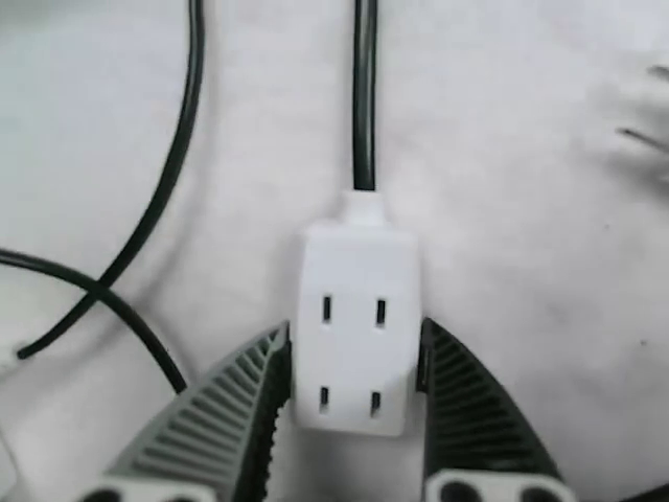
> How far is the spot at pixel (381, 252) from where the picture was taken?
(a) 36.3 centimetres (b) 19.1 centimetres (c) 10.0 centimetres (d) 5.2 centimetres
c
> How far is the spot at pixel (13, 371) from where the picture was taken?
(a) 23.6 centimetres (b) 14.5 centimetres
b
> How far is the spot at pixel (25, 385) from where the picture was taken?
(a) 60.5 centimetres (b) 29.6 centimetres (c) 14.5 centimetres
c
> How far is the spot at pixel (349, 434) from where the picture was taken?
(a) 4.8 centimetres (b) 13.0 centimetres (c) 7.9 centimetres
b
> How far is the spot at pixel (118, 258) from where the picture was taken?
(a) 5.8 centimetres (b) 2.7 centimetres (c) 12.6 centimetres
c
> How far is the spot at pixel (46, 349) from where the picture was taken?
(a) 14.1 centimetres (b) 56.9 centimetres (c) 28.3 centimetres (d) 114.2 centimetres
a
